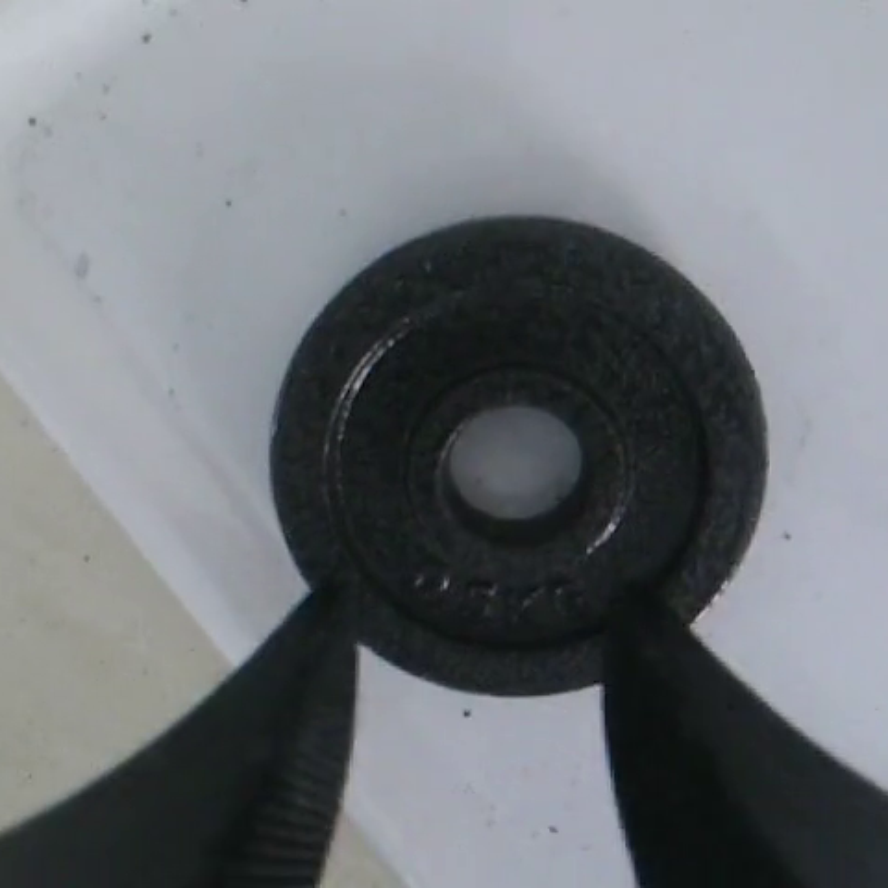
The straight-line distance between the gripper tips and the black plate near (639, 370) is 2.6 inches.
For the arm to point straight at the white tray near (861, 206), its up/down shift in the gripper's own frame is 1.9 inches up.
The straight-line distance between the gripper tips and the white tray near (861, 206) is 4.3 inches.
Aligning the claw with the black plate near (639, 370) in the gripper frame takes 1.1 inches right and 0.8 inches up.
